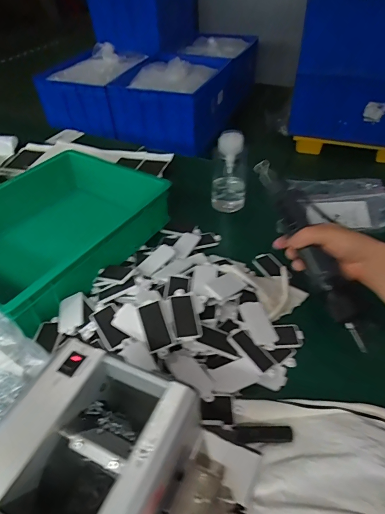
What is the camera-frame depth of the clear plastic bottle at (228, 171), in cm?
65.8
